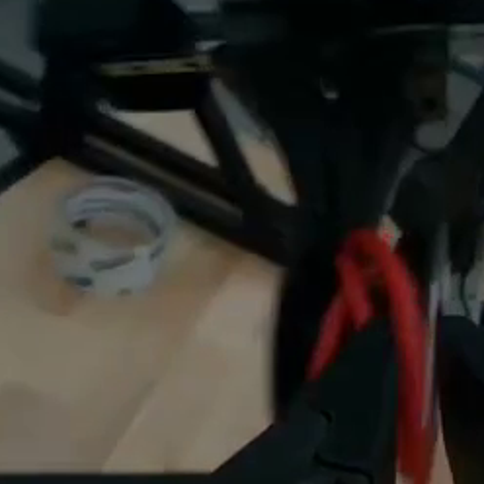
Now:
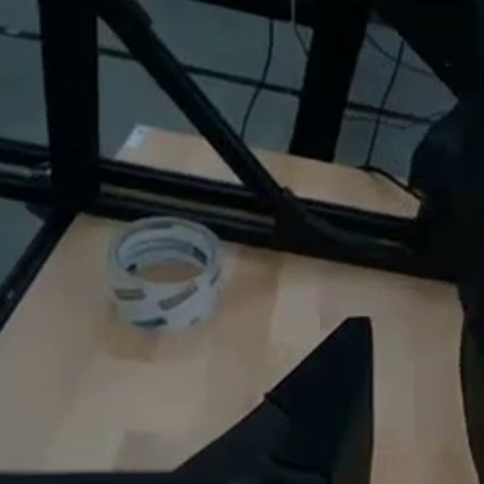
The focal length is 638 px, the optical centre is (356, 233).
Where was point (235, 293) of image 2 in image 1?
[178, 275]
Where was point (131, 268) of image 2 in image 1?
[80, 222]
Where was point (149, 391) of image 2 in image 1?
[49, 347]
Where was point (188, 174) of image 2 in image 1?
[171, 146]
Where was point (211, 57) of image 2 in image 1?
hidden
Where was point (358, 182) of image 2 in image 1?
hidden
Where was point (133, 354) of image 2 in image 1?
[49, 306]
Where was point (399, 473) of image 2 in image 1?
out of view
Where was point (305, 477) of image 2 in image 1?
on the gripper
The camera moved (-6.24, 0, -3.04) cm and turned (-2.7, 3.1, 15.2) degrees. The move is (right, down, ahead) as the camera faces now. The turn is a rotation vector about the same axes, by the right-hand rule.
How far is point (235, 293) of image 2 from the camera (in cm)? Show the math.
Match in image 1: (178, 275)
Lens distortion: small
With the camera's turn undone = (178, 275) rotated by (2.7, -3.1, -15.2) degrees = (155, 296)
Parallax in x = 155 - 235 = -80 px
Pixels from centre = 155 - 356 = -201 px
Depth = (focal length * move right - pixels from centre * move ahead) / parallax = (638 * (-6.24) - (-201) * (-3.04)) / (-80) = (-3981.12 - 611.04) / (-80) = -4592.16 / (-80) = 57.4 cm
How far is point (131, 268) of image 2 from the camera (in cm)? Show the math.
Match in image 1: (80, 222)
Lens distortion: small
With the camera's turn undone = (80, 222) rotated by (2.7, -3.1, -15.2) degrees = (42, 271)
Parallax in x = 42 - 131 = -89 px
Pixels from centre = 42 - 356 = -314 px
Depth = (focal length * move right - pixels from centre * move ahead) / parallax = (638 * (-6.24) - (-314) * (-3.04)) / (-89) = (-3981.12 - 954.56) / (-89) = -4935.68 / (-89) = 55.5 cm
